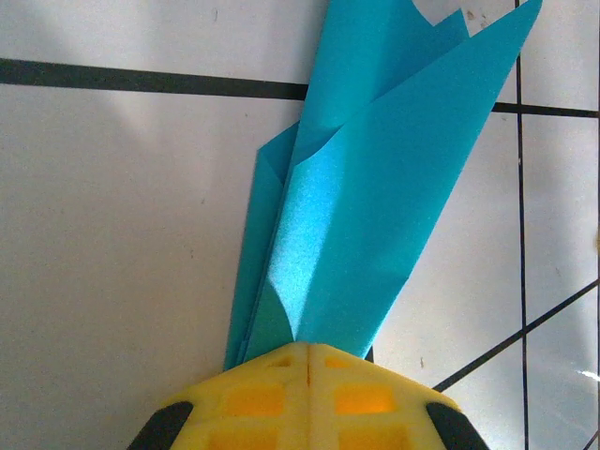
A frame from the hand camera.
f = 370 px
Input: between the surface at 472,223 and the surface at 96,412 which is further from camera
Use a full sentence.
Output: Comparing the surface at 96,412 and the surface at 472,223, the more distant object is the surface at 472,223.
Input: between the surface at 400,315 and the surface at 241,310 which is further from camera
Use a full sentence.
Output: Comparing the surface at 241,310 and the surface at 400,315, the more distant object is the surface at 400,315.
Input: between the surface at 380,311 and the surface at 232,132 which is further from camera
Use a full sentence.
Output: Comparing the surface at 232,132 and the surface at 380,311, the more distant object is the surface at 380,311.
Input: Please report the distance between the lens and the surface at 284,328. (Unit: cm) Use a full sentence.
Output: The surface at 284,328 lies at roughly 8.8 centimeters from the camera.
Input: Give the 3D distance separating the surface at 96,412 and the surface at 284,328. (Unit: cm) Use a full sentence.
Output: The distance separating the surface at 96,412 and the surface at 284,328 is roughly 4.1 centimeters.
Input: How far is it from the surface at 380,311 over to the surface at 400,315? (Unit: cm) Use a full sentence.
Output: The distance of the surface at 380,311 from the surface at 400,315 is about 1.9 centimeters.
